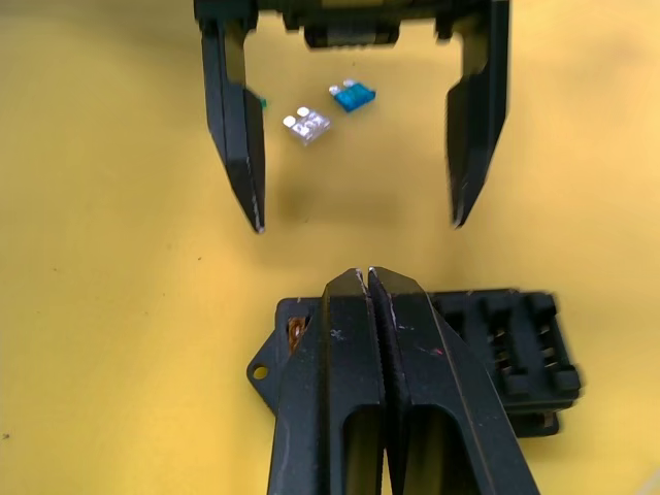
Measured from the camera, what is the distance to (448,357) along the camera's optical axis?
0.07 meters

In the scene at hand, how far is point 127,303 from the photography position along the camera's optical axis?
0.472 ft

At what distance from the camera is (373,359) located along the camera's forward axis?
64 millimetres

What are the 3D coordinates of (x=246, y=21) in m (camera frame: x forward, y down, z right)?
(0.127, -0.070, -0.026)

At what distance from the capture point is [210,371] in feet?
0.44

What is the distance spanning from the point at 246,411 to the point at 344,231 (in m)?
0.07

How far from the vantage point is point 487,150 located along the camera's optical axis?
0.13 meters

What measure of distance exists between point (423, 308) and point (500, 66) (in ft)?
0.30

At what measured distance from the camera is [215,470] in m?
0.12

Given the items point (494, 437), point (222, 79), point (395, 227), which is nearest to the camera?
point (494, 437)

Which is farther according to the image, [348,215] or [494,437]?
[348,215]

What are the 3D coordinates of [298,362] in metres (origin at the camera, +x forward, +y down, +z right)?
(0.067, 0.019, -0.005)

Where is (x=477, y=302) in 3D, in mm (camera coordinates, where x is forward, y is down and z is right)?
(131, 19, 48)

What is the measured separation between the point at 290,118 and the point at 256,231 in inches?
2.98

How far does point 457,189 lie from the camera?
5.34 inches

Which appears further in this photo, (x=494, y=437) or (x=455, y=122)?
(x=455, y=122)

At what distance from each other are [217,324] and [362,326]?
0.09 meters

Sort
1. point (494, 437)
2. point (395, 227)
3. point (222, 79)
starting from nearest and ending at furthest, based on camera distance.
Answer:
point (494, 437) → point (222, 79) → point (395, 227)

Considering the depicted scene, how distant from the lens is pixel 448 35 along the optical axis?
141mm

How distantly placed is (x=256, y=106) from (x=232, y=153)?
0.02 m

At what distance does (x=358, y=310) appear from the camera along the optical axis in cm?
7.2

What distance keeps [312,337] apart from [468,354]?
1.05 inches

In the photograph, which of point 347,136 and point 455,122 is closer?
point 455,122
